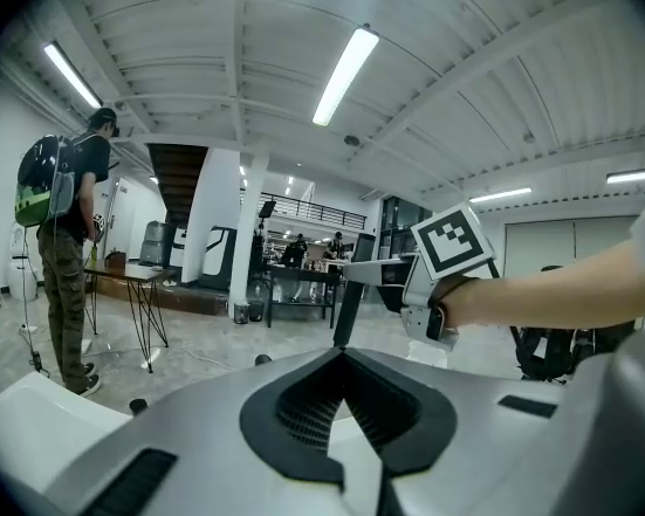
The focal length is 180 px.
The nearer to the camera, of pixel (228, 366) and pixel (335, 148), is pixel (228, 366).
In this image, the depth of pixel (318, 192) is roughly five hundred fifty-seven centimetres.
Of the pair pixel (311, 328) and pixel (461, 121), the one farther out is pixel (311, 328).
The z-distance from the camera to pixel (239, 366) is one hundred thirty-eight centimetres.
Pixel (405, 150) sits two hundred thirty-two centimetres from the camera.
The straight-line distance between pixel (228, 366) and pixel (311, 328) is one hundred thirty-nine centimetres.
